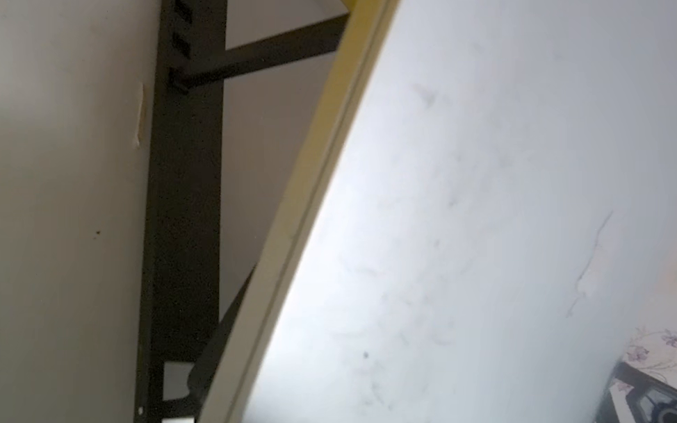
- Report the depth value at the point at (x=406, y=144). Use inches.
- 2.7 inches
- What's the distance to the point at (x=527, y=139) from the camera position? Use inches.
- 3.7 inches
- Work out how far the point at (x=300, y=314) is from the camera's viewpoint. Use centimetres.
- 6.5 centimetres
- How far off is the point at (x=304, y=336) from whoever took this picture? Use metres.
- 0.067 metres
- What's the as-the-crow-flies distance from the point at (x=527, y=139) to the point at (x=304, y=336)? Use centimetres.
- 5.5 centimetres
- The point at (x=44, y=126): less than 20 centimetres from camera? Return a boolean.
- true
